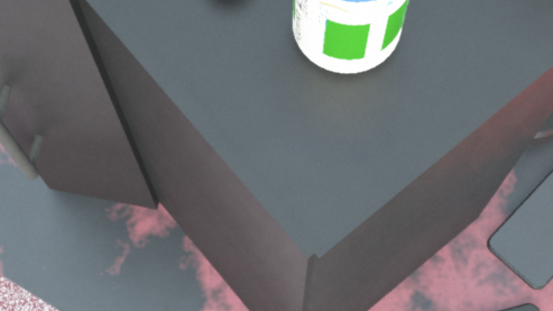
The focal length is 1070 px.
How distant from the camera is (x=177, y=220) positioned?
102.0 centimetres

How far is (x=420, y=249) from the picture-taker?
0.897 meters

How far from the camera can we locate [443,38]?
23.43 inches

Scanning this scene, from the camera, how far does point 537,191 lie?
41.18 inches

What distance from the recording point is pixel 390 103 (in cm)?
58.3

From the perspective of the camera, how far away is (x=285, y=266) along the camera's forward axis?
640mm
